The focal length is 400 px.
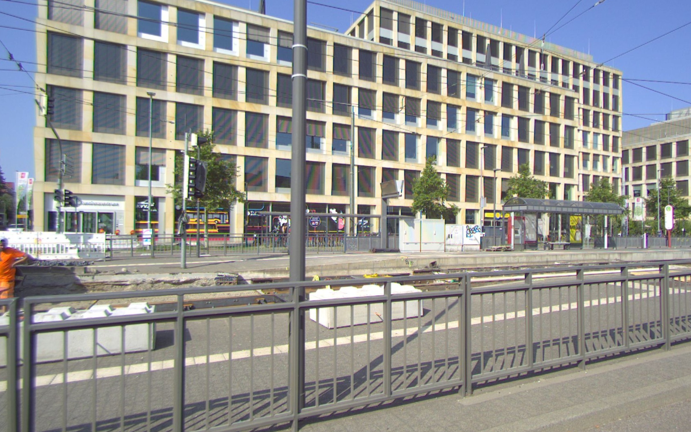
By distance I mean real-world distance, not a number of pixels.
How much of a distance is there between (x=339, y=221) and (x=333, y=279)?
25.7 m

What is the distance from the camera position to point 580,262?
18.4 m

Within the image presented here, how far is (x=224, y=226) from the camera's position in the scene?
34.6 m

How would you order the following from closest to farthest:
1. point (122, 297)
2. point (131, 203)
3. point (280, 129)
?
point (280, 129) < point (122, 297) < point (131, 203)

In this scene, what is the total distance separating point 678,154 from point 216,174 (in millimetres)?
88189

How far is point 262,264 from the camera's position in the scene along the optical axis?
47.3 feet

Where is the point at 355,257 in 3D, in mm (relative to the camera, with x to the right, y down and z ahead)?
(407, 1565, 15665)

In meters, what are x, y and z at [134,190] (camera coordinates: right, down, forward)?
(-16.19, -1.88, 31.62)

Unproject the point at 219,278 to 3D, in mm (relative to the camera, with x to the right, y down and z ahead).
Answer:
(-3998, 1927, 12951)

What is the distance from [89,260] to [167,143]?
63.3 feet

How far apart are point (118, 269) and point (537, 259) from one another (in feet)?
56.3

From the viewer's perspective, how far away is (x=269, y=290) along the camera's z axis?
35.7ft

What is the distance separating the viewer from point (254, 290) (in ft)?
39.1

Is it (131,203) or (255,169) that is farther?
(255,169)

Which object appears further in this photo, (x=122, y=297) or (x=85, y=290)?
(x=85, y=290)

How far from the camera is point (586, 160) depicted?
2761 inches

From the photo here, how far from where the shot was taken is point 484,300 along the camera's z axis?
7.37 meters

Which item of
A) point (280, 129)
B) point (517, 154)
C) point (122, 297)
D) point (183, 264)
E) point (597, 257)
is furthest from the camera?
point (517, 154)

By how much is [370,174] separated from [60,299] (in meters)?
31.7

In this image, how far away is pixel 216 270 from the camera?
509 inches

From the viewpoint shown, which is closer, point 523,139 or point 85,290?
point 85,290

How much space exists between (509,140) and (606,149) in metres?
37.9

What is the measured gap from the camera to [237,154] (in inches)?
1374
